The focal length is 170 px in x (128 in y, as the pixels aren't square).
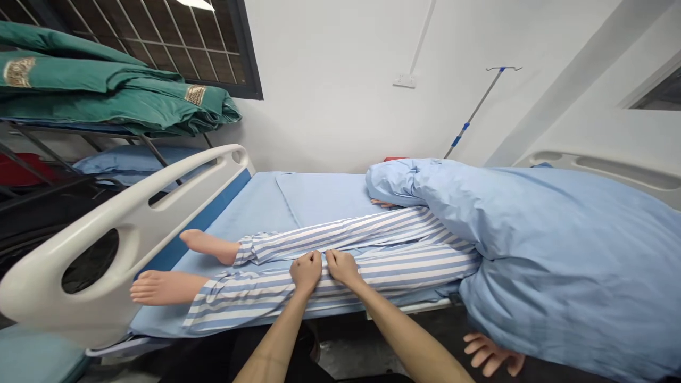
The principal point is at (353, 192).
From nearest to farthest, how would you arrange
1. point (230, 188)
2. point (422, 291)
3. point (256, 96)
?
point (422, 291) → point (230, 188) → point (256, 96)

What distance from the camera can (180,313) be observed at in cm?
37.7

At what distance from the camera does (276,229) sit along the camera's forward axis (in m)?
0.63

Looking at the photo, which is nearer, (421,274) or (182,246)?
(421,274)

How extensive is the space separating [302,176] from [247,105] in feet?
2.53

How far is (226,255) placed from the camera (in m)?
0.47

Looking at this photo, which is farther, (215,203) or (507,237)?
(215,203)

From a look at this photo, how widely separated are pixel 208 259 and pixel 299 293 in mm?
385

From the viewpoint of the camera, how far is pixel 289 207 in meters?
0.76

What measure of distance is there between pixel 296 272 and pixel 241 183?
725 mm

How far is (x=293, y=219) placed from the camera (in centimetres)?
69.5

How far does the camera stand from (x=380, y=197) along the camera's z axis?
835 mm

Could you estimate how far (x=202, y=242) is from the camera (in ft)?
1.44

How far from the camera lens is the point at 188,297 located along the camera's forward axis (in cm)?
36.2

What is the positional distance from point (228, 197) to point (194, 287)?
49.2 cm

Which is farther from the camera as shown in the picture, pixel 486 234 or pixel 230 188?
pixel 230 188

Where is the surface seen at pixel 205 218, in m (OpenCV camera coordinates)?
(-0.533, 0.125, 0.595)

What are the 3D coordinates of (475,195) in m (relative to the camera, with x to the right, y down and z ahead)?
(0.346, 0.013, 0.468)

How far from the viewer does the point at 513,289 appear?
14.32 inches

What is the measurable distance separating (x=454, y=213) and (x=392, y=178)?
12.14 inches

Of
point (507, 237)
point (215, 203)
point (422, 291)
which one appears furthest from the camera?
point (215, 203)

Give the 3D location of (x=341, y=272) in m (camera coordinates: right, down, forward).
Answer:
(-0.027, 0.247, 0.387)

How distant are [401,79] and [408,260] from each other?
4.752 feet
